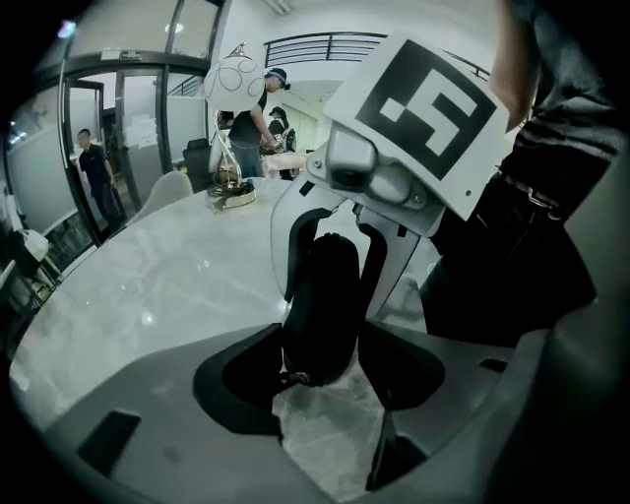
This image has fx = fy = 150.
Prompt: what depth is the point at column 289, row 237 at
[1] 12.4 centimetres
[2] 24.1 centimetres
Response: [1]

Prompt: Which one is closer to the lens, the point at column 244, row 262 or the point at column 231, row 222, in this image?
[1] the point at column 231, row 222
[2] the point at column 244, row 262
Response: [2]

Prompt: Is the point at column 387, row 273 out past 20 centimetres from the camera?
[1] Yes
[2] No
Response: [2]

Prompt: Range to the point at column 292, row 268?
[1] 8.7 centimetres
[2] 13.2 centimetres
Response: [2]

